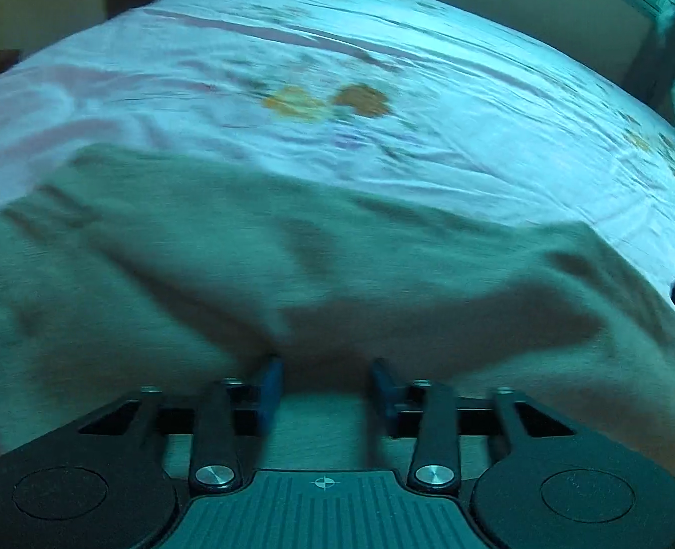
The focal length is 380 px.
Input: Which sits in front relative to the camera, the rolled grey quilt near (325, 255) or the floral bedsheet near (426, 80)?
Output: Looking at the rolled grey quilt near (325, 255) and the floral bedsheet near (426, 80), the camera sits closer to the rolled grey quilt.
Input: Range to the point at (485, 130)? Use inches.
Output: From the viewpoint of this photo, the point at (485, 130) is 13.7 inches away.
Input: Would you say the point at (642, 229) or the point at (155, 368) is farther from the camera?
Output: Comparing the point at (642, 229) with the point at (155, 368), the object at greater depth is the point at (642, 229).
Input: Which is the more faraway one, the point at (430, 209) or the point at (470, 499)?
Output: Of the point at (430, 209) and the point at (470, 499), the one sitting further away is the point at (430, 209).
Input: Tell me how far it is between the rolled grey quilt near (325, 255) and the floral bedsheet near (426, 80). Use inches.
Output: The distance separating the rolled grey quilt near (325, 255) and the floral bedsheet near (426, 80) is roughly 13.2 inches.
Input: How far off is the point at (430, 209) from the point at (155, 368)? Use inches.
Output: Straight-line distance, the point at (155, 368) to the point at (430, 209): 6.6 inches.
